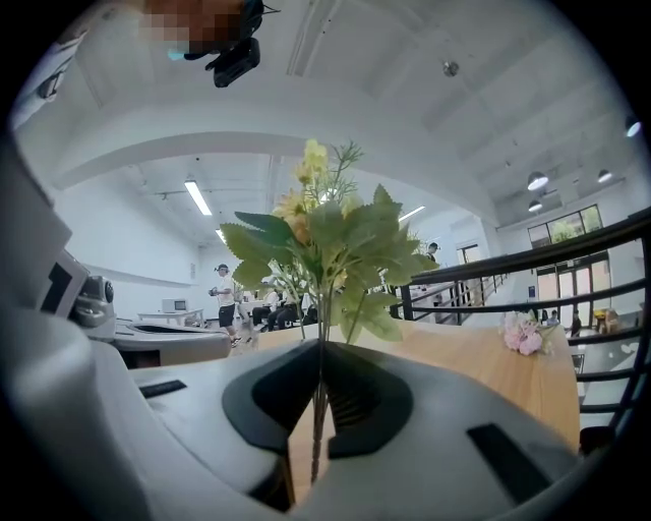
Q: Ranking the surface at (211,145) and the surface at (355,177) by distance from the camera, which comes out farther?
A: the surface at (355,177)
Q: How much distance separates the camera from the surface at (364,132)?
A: around 4.1 feet
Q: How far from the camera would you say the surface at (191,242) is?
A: around 14.3 feet
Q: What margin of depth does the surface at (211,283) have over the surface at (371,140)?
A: around 11.6 feet
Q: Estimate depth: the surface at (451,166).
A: around 6.9 feet
